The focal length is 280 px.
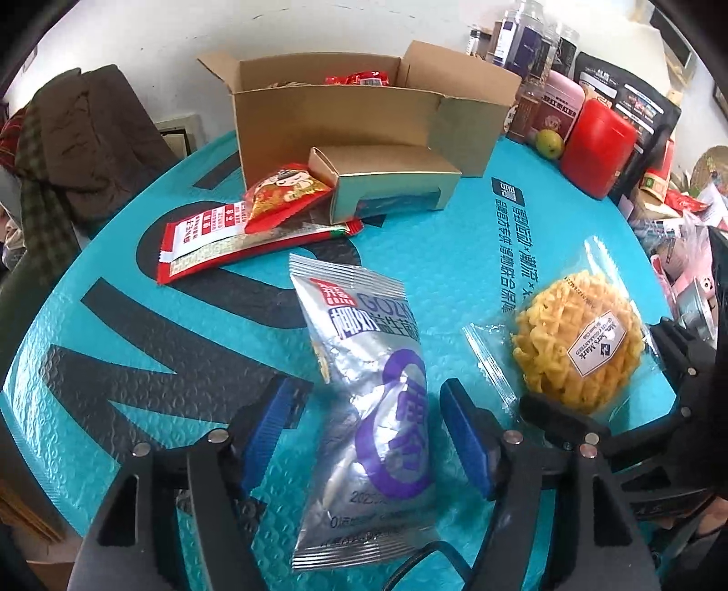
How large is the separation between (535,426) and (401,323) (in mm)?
100

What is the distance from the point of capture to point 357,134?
6.75 inches

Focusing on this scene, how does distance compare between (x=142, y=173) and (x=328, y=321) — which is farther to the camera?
(x=142, y=173)

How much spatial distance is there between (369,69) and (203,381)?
431 millimetres

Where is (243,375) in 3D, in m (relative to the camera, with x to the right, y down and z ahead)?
(-0.057, 0.033, 0.122)

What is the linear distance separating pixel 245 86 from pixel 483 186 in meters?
0.328

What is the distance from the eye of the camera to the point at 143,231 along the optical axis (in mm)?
162

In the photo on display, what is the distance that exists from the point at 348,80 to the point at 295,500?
42.8cm

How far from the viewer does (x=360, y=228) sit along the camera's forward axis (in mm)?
175

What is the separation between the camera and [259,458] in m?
0.075

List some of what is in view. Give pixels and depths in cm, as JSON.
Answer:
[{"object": "bench", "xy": [455, 255], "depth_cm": 18.2}, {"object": "silver snack pouch", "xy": [378, 400], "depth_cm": 8.7}, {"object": "big carton", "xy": [341, 123], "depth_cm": 16.0}]

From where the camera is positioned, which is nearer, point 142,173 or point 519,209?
point 519,209

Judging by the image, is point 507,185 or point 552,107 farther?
point 552,107

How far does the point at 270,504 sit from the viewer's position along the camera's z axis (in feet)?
0.302

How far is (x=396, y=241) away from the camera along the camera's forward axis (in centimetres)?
18.2

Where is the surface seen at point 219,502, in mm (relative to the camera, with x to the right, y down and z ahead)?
(-34, 46, 47)

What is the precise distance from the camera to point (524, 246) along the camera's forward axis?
0.201 m

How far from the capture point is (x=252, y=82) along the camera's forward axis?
10.21 inches
